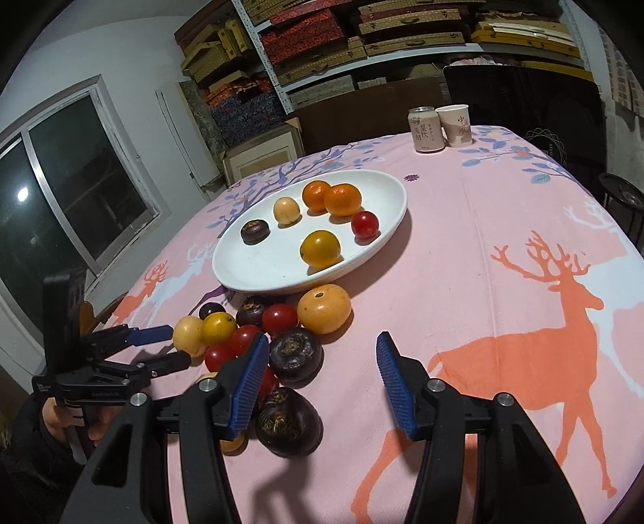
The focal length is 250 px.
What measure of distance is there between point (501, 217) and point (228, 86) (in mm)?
1856

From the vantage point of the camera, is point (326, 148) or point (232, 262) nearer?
point (232, 262)

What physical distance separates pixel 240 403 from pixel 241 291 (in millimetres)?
162

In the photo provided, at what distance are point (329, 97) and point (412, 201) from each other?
1.24m

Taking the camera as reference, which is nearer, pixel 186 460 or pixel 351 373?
pixel 186 460

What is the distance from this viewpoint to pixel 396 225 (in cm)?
21.9

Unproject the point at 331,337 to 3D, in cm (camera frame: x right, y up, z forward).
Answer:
(0.6, -5.0, 19.5)

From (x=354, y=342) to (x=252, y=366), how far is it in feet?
0.34

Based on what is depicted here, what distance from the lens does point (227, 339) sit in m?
0.21

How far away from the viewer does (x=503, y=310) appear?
5.80 inches

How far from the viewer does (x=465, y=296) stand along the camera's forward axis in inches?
6.74

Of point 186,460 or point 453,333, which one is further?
point 453,333

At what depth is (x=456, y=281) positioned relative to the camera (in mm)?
186

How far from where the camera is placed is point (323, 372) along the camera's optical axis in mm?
173

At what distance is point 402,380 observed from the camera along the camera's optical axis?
0.08m

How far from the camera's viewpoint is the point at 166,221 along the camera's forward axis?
1293 mm

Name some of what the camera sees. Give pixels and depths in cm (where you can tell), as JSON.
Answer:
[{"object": "framed panel", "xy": [262, 157], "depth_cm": 141.9}, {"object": "dark sliding window", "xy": [73, 194]}]

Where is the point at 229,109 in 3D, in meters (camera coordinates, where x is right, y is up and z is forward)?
(-0.668, 1.170, 1.379)
